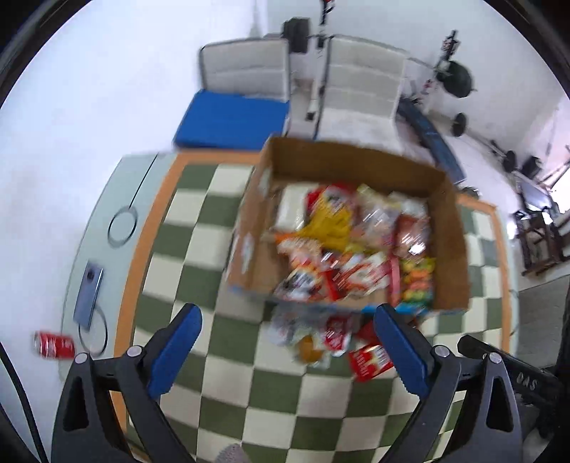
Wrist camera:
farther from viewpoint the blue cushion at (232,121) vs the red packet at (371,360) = The blue cushion
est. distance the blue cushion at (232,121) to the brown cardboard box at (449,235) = 815 millimeters
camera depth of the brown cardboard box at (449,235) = 294 millimeters
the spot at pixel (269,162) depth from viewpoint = 350 millimeters
